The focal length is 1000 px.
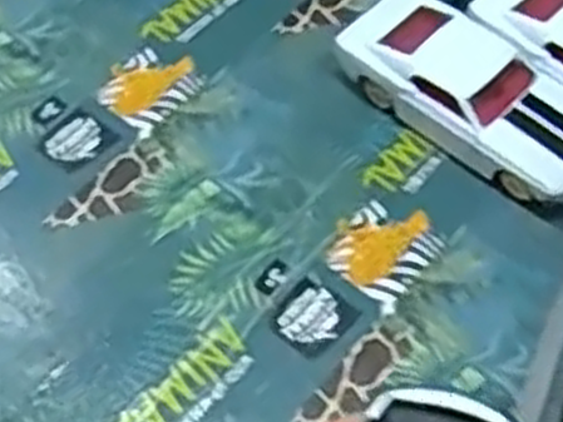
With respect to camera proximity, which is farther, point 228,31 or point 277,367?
point 228,31

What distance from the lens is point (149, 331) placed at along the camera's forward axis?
408 millimetres

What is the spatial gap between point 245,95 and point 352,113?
0.05 m

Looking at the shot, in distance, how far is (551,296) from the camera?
40.4 cm

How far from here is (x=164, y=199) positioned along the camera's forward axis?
445 millimetres

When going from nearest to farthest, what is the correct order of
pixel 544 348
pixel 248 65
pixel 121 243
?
pixel 544 348
pixel 121 243
pixel 248 65

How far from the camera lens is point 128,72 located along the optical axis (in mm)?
485

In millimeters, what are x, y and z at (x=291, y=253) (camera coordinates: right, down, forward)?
(4, 18, 423)

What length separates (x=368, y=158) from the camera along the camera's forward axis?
1.463 feet

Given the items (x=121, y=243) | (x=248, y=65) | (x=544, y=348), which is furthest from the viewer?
(x=248, y=65)

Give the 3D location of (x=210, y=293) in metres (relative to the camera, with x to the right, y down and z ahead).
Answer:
(-0.029, 0.033, 0.415)

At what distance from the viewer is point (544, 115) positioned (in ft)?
1.41

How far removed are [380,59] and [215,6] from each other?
0.350 ft

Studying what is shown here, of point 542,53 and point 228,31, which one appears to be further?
point 228,31

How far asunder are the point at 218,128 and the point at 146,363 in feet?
0.39

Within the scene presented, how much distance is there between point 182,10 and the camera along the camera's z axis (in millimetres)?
505

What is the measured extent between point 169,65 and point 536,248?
0.640 ft

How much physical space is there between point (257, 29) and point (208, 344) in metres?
0.17

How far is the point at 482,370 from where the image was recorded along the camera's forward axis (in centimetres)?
38.6

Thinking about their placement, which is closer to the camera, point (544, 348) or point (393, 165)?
point (544, 348)

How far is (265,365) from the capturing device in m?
0.40

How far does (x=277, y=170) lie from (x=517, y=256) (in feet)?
0.36

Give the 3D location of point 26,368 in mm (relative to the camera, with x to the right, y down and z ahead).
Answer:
(-98, 61, 404)
